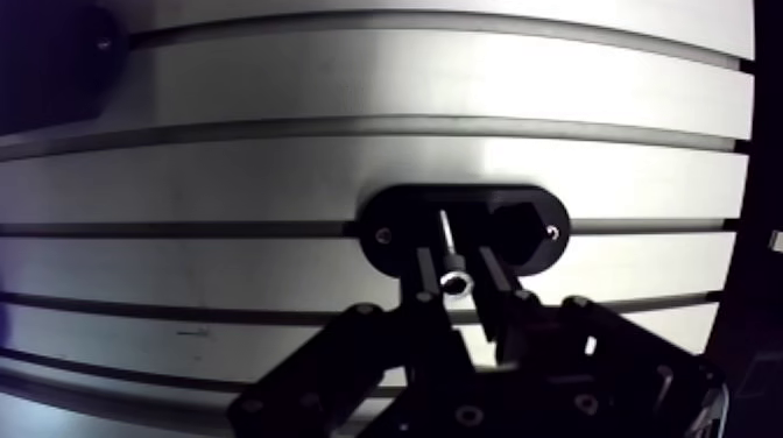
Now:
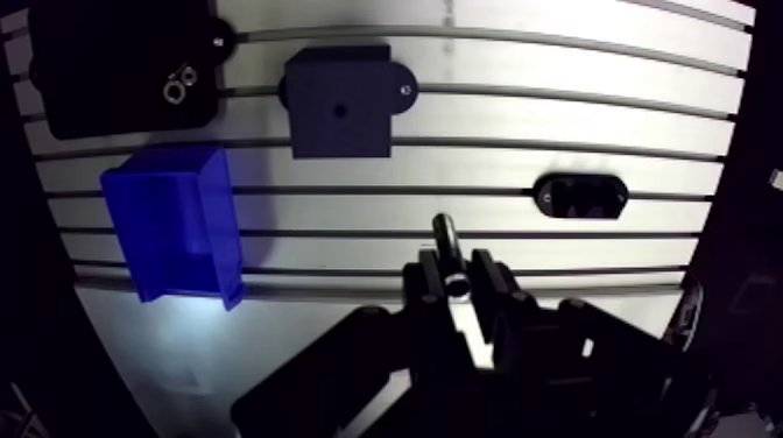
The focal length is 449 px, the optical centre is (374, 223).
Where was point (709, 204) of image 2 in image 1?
[731, 236]
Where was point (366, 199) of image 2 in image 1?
[90, 248]
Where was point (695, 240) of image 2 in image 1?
[714, 306]
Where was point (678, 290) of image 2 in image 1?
hidden
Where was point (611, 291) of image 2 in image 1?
hidden
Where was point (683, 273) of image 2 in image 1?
hidden
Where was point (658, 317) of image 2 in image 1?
out of view
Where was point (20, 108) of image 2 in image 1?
out of view
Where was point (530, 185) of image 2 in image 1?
[352, 215]
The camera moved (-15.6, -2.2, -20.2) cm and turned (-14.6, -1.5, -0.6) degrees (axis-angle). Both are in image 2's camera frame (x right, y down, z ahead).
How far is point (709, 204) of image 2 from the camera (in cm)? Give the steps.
In image 1: (731, 236)
Lens distortion: too large to triangulate
Depth ≈ 41.4 cm
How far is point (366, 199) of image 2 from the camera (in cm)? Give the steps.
In image 1: (90, 248)
Lens distortion: too large to triangulate
Depth ≈ 43.0 cm
